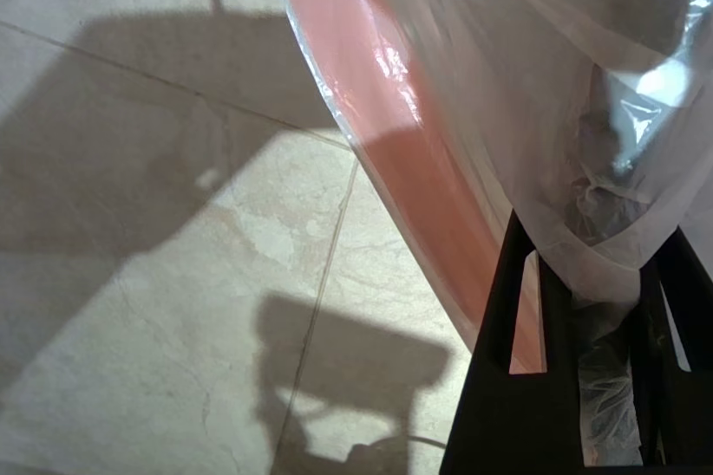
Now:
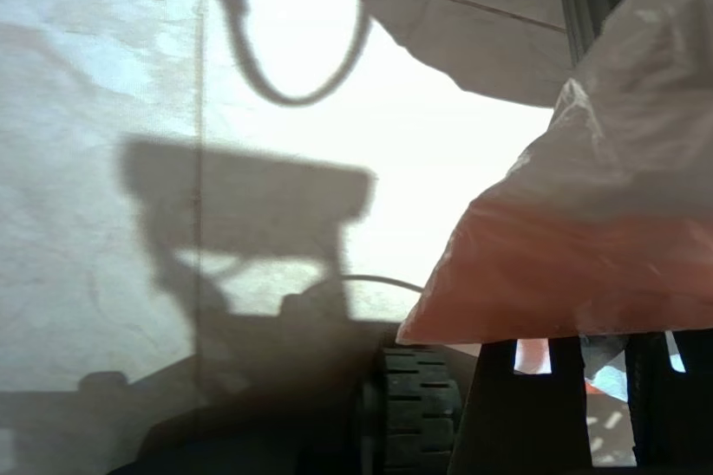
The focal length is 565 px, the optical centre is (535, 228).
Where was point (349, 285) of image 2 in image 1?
[412, 446]
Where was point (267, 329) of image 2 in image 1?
[332, 474]
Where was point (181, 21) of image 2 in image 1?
[327, 212]
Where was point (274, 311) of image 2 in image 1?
[342, 457]
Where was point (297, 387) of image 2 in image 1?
out of view
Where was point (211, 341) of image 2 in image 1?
out of view
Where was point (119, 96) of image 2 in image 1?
[269, 261]
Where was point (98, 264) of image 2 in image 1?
[216, 389]
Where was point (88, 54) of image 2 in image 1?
[257, 228]
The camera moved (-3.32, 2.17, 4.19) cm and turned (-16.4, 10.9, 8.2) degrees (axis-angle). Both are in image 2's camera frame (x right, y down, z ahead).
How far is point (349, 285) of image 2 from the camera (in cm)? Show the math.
Match in image 1: (412, 446)
Lens distortion: small
With the camera's turn undone = (412, 446) rotated by (16.4, -10.9, -8.2) degrees = (327, 304)
Parallax in x = 327 - 349 = -22 px
Pixels from centre = 327 - 535 = -208 px
Depth = (focal length * move right - pixels from centre * move ahead) / parallax = (565 * (-3.32) - (-208) * 4.19) / (-22) = (-1875.8 - (-871.52)) / (-22) = -1004.28 / (-22) = 45.6 cm
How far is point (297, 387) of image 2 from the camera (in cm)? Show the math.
Match in image 1: out of view, so can't triangulate
Depth by eye: about 53.0 cm
